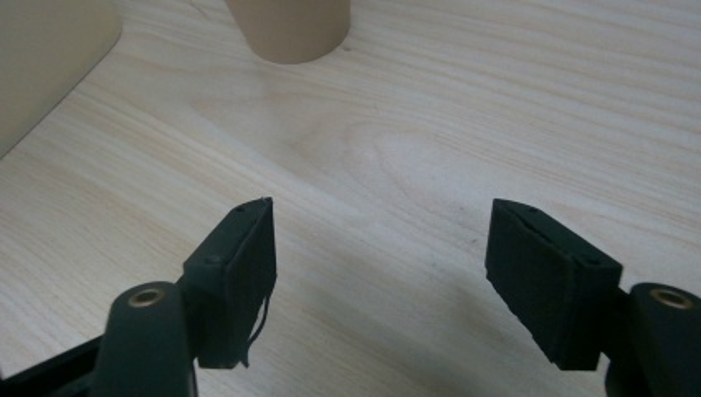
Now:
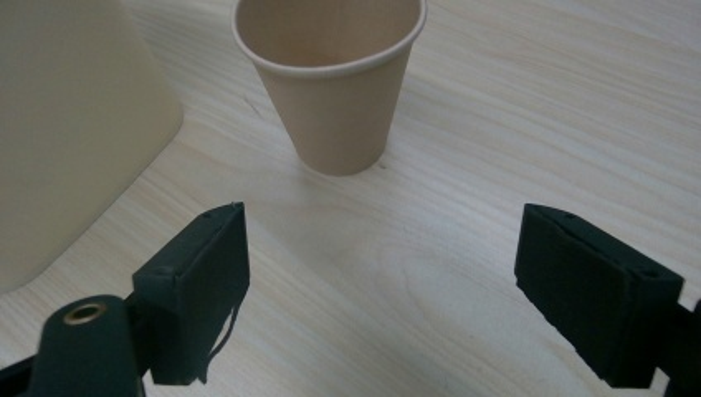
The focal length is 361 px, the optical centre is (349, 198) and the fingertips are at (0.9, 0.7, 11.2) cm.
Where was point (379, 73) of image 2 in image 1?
out of view
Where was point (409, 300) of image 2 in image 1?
[384, 177]
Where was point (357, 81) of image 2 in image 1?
out of view
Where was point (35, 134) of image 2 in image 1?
out of view
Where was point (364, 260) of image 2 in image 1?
[330, 143]
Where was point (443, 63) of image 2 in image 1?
out of view
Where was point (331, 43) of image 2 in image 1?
out of view
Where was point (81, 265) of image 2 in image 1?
[8, 186]
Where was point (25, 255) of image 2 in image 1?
out of view
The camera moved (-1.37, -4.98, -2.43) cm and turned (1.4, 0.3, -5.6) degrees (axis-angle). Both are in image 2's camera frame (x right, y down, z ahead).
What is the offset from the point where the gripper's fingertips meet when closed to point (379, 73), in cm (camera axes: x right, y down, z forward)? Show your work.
Same point in image 1: out of view, so can't triangulate
Estimated depth ≈ 12.8 cm
Right of the camera = (x - centre x) * depth / focal length = (379 - 349) * 12.8 / 361 = 1.1 cm
Down from the camera = (y - centre y) * depth / focal length = (73 - 198) * 12.8 / 361 = -4.4 cm
From the fingertips = (right, down, depth) - fingertips = (1.1, -4.4, 12.8) - (0.9, 0.7, 11.2) = (0.2, -5.1, 1.6) cm
Is that point where the fingertips would close? no
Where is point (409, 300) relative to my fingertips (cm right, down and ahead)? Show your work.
Same point in image 1: (384, 177)
Lens distortion: small
Without the rotation = (384, 177) rotated by (-1.4, -0.3, 5.6) degrees = (384, 189)
Disparity in y = 189 - 300 = -111 px
Pixels from centre = 189 - 198 = -9 px
Depth = (focal length * move down - pixels from centre * move ahead) / disparity = (361 * (-4.98) - (-9) * (-2.43)) / (-111) = (-1797.78 - 21.87) / (-111) = -1819.65 / (-111) = 16.4 cm
Right of the camera = (x - centre x) * depth / focal length = (409 - 349) * 16.4 / 361 = 2.7 cm
Down from the camera = (y - centre y) * depth / focal length = (300 - 198) * 16.4 / 361 = 4.6 cm
From the fingertips = (right, down, depth) - fingertips = (2.7, 4.6, 16.4) - (0.9, 0.7, 11.2) = (1.8, 3.9, 5.2) cm
Is that point where the fingertips would close? no
